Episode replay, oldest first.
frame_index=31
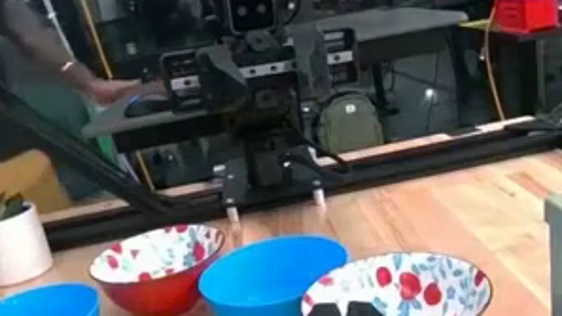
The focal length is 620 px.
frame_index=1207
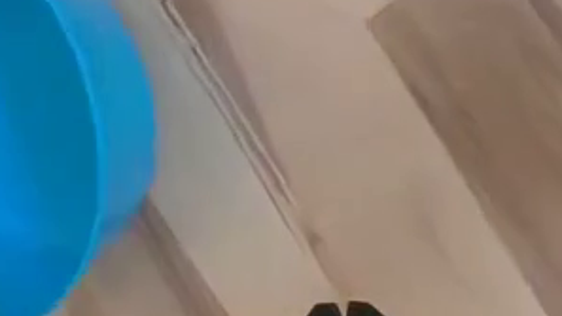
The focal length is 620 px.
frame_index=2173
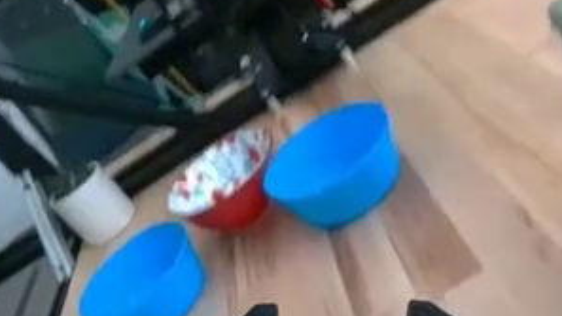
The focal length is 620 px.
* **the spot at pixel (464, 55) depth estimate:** 61 cm.
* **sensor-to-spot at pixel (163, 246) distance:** 58 cm.
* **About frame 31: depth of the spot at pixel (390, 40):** 127 cm.
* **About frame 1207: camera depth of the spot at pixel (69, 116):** 21 cm.
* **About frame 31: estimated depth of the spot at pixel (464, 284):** 39 cm.
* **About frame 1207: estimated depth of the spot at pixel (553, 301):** 16 cm.
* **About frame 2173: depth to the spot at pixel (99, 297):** 56 cm.
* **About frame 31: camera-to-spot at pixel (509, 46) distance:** 282 cm.
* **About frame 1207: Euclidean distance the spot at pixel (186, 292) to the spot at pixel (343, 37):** 10 cm.
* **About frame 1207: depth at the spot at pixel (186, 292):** 21 cm.
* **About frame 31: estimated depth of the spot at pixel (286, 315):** 43 cm.
